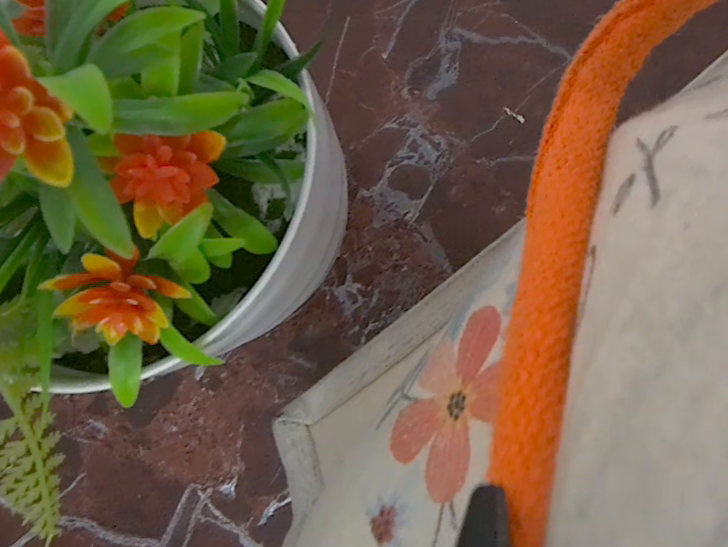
**Nearer to camera: the point at (419,256), or the orange strap at (545,168)?
a) the point at (419,256) b) the orange strap at (545,168)**
b

**Where along the depth axis is the point at (36,118), counting from the camera?
a) 31.3cm b) 14.7cm**
b

**The point at (435,130) from the orange strap at (545,168), distance?
a) 23.5cm b) 11.8cm c) 3.0cm d) 6.0cm**
a

**Given the point at (435,130) and the point at (60,358), return the one farther from the camera.
a) the point at (60,358) b) the point at (435,130)**
b

